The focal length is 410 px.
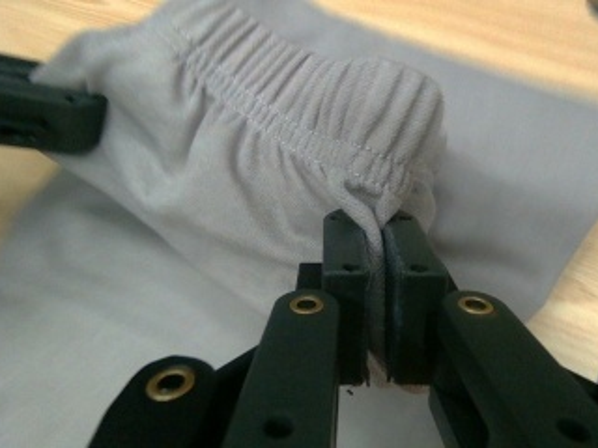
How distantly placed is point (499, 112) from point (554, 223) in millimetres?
58

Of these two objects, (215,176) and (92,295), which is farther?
(92,295)

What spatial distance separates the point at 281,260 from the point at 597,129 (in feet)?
0.486

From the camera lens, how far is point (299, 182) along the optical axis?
0.353ft

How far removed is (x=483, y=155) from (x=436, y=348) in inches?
4.66

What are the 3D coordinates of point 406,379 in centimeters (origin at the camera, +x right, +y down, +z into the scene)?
(2.1, 3.0, 7.8)

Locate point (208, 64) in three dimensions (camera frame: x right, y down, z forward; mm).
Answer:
(-30, -53, 138)

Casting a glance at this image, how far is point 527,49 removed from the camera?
7.47 inches

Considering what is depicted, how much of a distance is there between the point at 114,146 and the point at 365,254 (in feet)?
0.331

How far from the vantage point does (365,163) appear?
101 millimetres

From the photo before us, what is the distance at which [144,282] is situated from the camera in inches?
6.81

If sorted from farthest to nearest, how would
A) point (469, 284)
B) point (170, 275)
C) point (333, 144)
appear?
point (170, 275)
point (469, 284)
point (333, 144)

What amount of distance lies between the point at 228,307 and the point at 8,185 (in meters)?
0.150

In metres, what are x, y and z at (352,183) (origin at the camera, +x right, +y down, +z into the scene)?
(0.014, -0.010, 0.101)

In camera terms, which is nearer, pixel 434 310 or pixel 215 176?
pixel 434 310

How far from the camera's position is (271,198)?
0.370 feet

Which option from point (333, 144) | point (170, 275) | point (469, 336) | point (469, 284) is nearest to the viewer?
point (469, 336)

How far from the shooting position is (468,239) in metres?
0.143

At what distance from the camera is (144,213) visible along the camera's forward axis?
0.136 metres

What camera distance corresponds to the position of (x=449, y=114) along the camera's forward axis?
0.597ft

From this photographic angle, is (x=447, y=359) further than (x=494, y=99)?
No

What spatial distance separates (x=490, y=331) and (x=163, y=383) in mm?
50

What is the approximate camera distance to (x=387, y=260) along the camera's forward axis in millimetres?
86
